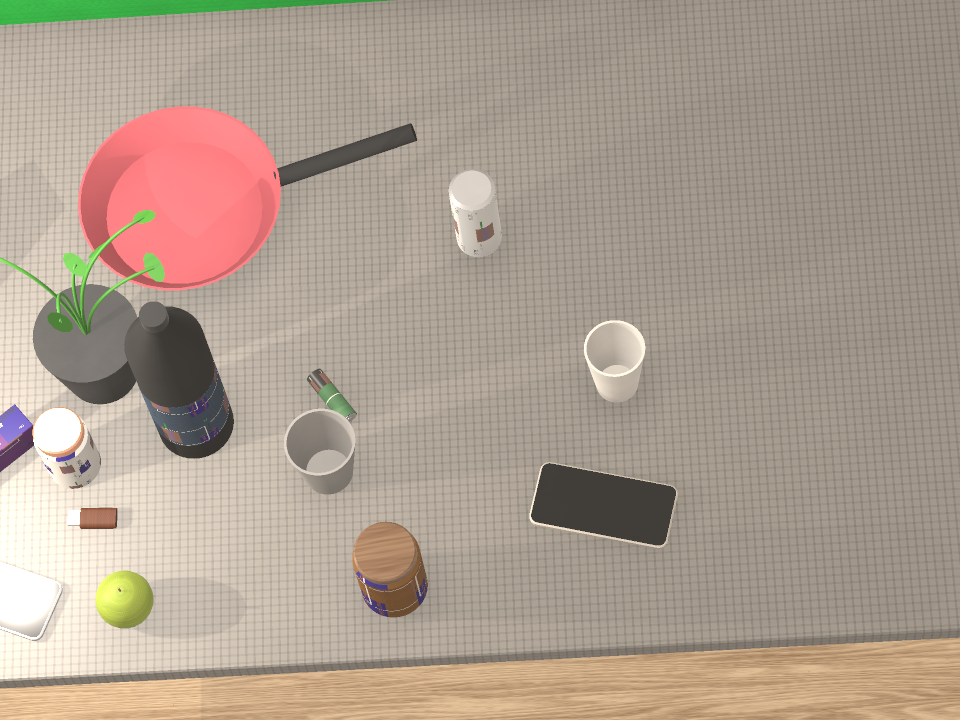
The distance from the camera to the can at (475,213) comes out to 3.67 meters.
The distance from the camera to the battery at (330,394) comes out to 3.70 meters.
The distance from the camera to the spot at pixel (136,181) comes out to 3.85 meters.
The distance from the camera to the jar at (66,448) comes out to 3.60 meters.
